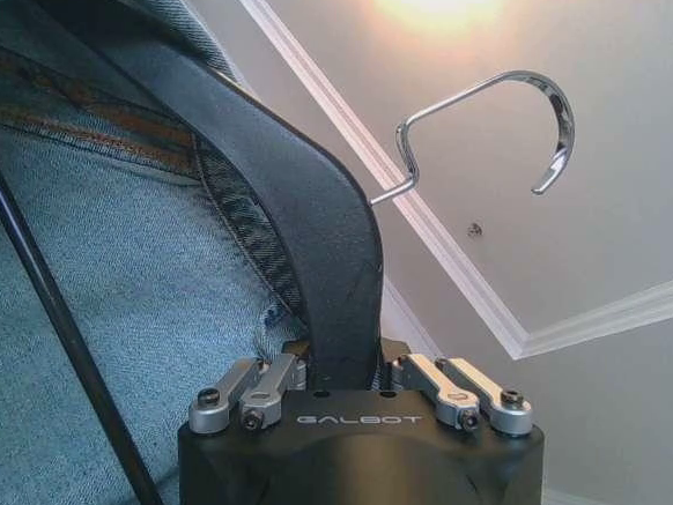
Which is the closer of the two, the spot at [582, 261] or the spot at [404, 260]? -> Should be the spot at [582, 261].
How much depth separates the spot at [667, 390] from the spot at [360, 154], in m? -> The spot at [360, 154] is 1.15 m farther back.
What distance separates the spot at [362, 165] from the camera, in m? -> About 2.93 m.
